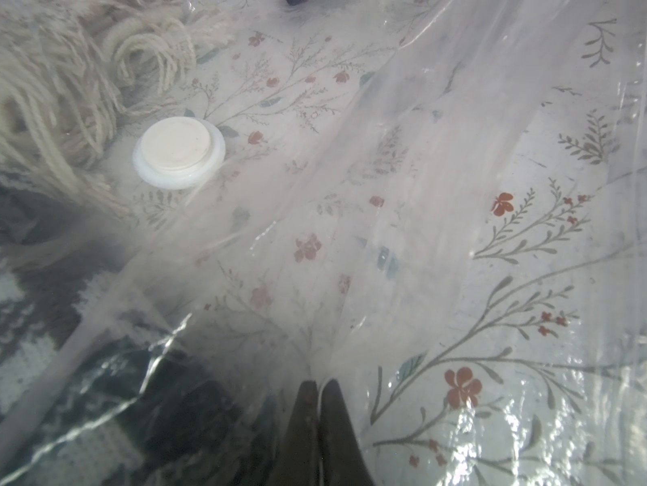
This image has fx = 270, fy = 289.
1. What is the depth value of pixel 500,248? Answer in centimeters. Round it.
13 centimetres.
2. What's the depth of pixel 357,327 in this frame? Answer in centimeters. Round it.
13 centimetres.
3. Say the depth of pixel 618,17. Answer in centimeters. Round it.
16 centimetres.
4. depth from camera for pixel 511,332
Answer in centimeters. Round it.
11 centimetres.
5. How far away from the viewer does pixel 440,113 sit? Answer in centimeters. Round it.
16 centimetres.
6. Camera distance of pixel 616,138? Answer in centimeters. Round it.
14 centimetres.
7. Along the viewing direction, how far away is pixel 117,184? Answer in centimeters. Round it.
20 centimetres.
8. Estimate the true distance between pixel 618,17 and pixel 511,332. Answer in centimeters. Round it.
20 centimetres.
